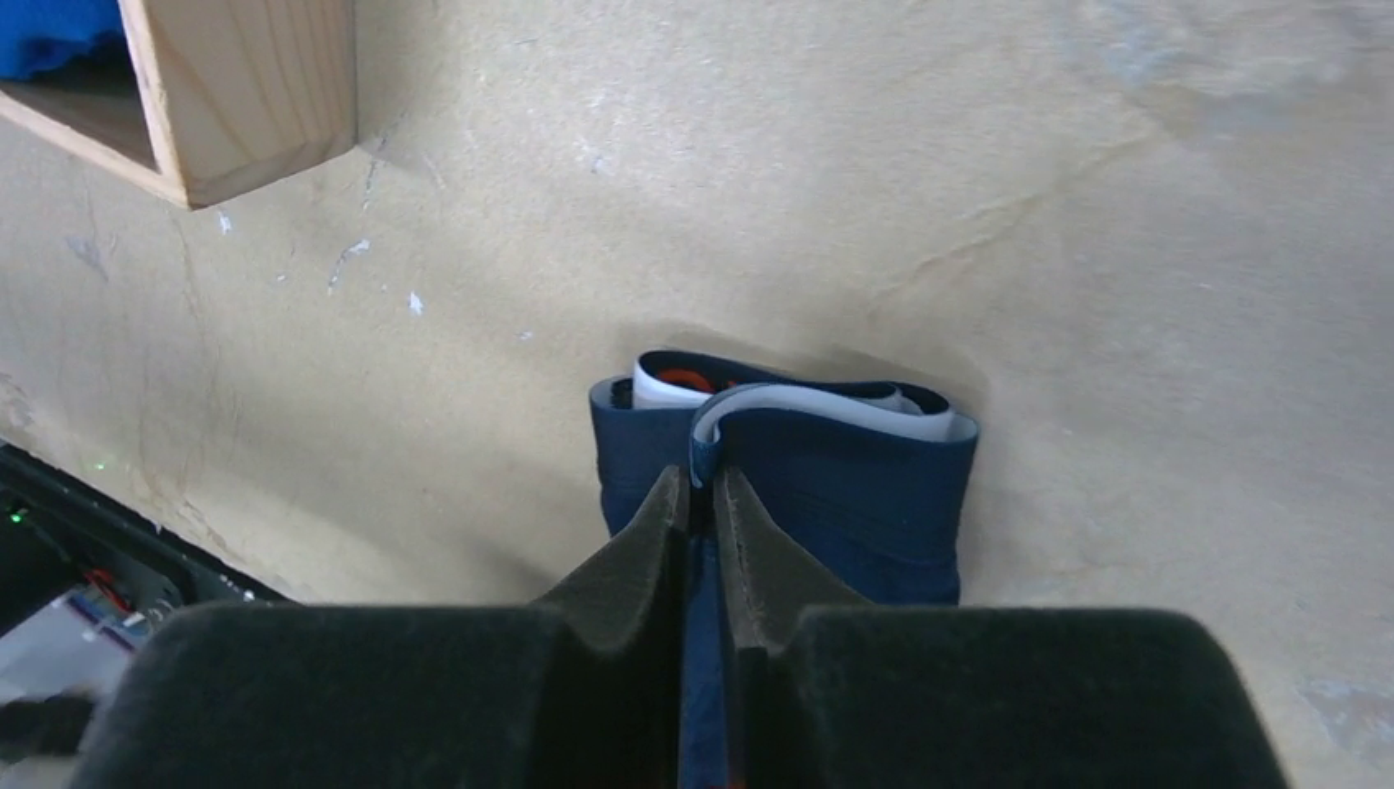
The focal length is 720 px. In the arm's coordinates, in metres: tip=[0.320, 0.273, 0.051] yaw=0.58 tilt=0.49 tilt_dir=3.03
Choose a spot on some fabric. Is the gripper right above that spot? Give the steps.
Fabric: pixel (849, 452)
Where the gripper would land: (727, 441)
Offset right in the picture ≈ 0.026 m
Offset up in the picture ≈ -0.001 m
Picture right, in the arm's axes = (cos(yaw), sin(yaw)) = (cos(0.58), sin(0.58)) = (0.836, 0.548)
Picture up, in the arm's axes = (-sin(yaw), cos(yaw)) = (-0.548, 0.836)
Move = offset right · picture right + offset up · picture up = 0.026 · (0.836, 0.548) + (-0.001) · (-0.548, 0.836) = (0.022, 0.013) m
New position = tip + move = (0.320, 0.273) + (0.022, 0.013) = (0.342, 0.286) m
Length of the move = √(0.022² + 0.013²) = 0.026 m
Lined up (within 0.02 m)? 0.026 ≥ 0.02, so no
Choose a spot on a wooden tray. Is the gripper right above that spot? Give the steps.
Wooden tray: pixel (229, 114)
Where the gripper would land: (727, 441)
Offset right in the picture ≈ -0.105 m
Offset up in the picture ≈ 0.065 m
Picture right, in the arm's axes = (cos(yaw), sin(yaw)) = (cos(0.58), sin(0.58)) = (0.836, 0.548)
Picture up, in the arm's axes = (-sin(yaw), cos(yaw)) = (-0.548, 0.836)
Move = offset right · picture right + offset up · picture up = -0.105 · (0.836, 0.548) + 0.065 · (-0.548, 0.836) = (-0.123, -0.003) m
New position = tip + move = (0.320, 0.273) + (-0.123, -0.003) = (0.197, 0.270) m
Length of the move = √((-0.123)² + (-0.003)²) = 0.123 m
Lined up (within 0.02 m)? 0.123 ≥ 0.02, so no
